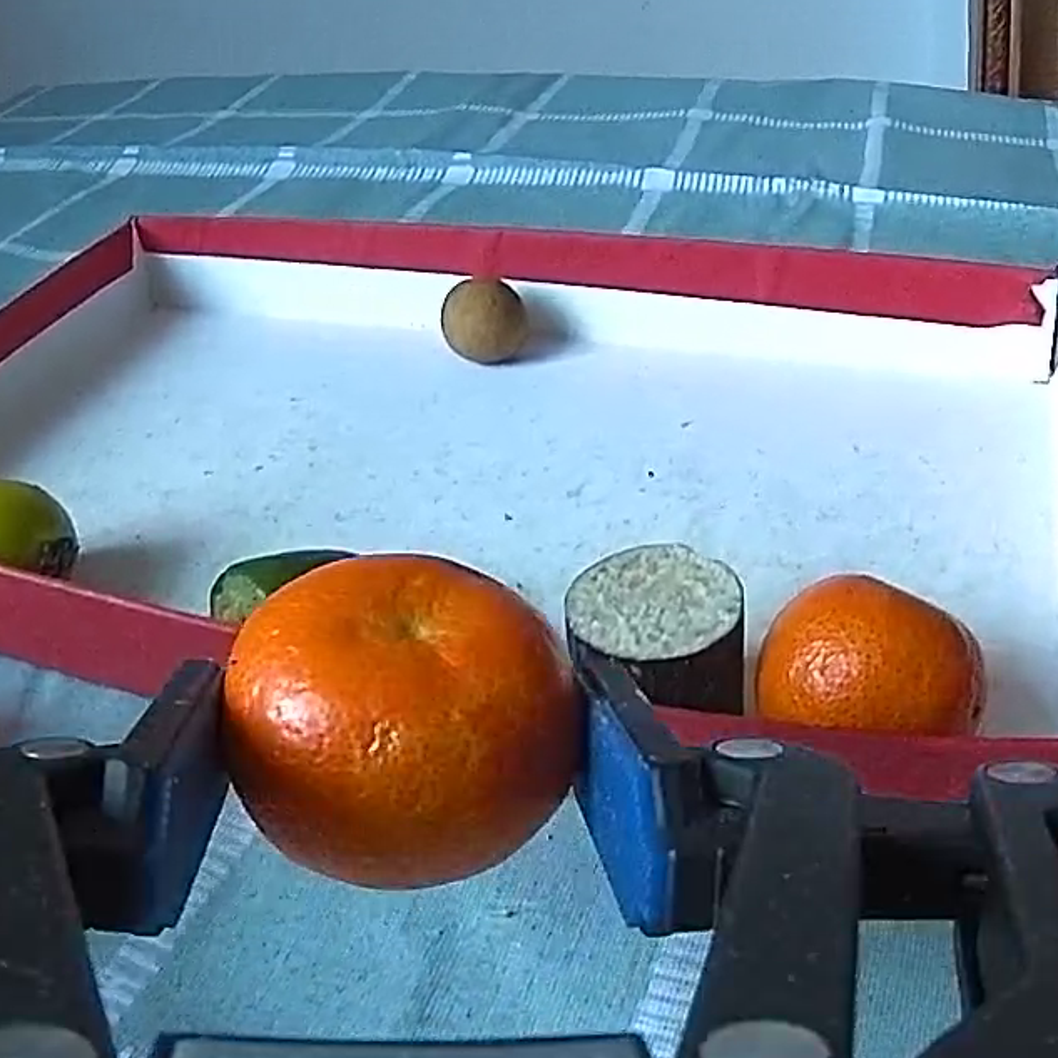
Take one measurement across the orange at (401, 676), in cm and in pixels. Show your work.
Physical size ≈ 3.6 cm
Edge pixels: (401, 555), (401, 888)
Size in pixels = 888 - 555 = 333 px
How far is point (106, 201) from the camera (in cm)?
57.2
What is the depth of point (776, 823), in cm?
8.2
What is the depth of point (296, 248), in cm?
41.6
